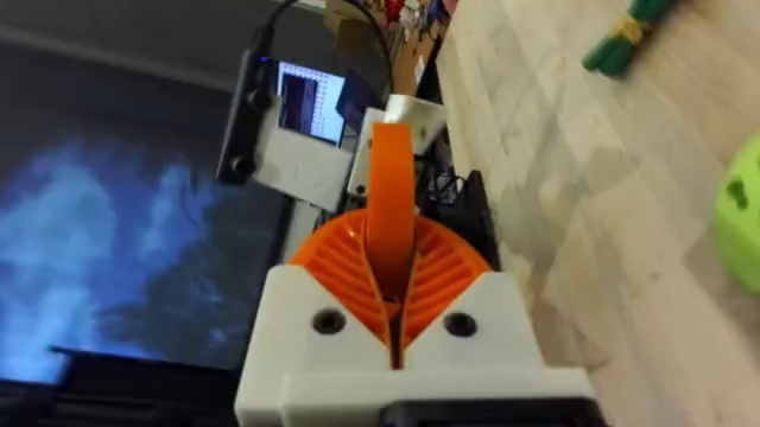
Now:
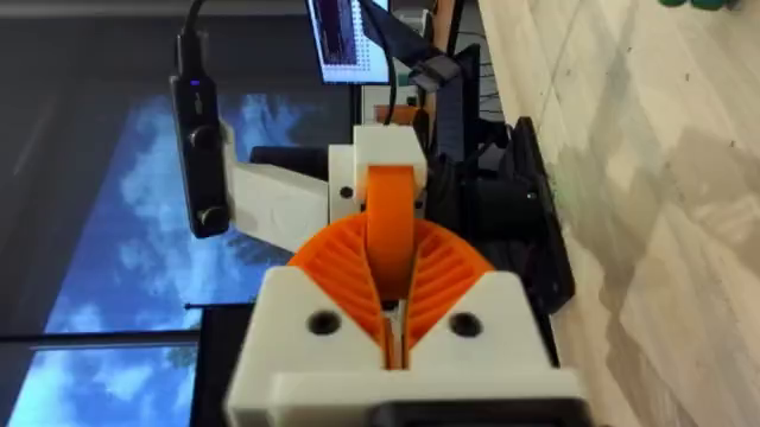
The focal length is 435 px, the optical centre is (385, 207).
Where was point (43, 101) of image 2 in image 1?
out of view
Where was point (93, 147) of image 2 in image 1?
[0, 168]
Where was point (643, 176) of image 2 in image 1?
[565, 187]
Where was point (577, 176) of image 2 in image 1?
[516, 202]
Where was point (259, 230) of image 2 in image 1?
[281, 181]
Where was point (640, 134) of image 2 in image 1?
[565, 161]
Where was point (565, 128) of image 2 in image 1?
[509, 171]
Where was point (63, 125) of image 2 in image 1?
out of view
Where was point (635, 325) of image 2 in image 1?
[554, 294]
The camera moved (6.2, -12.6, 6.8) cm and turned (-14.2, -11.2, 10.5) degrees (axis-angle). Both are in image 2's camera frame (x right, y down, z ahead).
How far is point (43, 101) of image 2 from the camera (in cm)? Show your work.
Same point in image 1: out of view, so can't triangulate
Depth by eye ≈ 246.0 cm
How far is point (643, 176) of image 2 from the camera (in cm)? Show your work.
Same point in image 1: (565, 187)
Lens distortion: small
Corrected for the turn = (565, 187) rotated by (14.2, 11.2, -10.5) degrees = (670, 19)
Parallax in y = 19 - 176 = -157 px
Pixels from centre = 19 - 207 = -188 px
Depth = (focal length * move down - pixels from centre * move ahead) / parallax = (435 * (-12.6) - (-188) * 6.8) / (-157) = (-5481 - (-1278.4)) / (-157) = -4202.6 / (-157) = 26.8 cm
